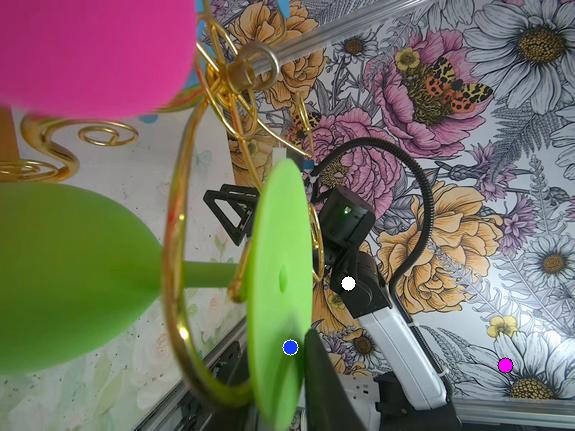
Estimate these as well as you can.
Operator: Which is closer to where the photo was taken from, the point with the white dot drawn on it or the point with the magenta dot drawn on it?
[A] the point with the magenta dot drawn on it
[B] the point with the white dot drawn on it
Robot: B
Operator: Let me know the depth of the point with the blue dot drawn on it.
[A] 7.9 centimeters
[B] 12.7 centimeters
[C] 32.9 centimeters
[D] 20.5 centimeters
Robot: A
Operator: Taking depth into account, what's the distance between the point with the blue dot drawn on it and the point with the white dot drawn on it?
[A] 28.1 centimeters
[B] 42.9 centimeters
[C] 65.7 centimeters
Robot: A
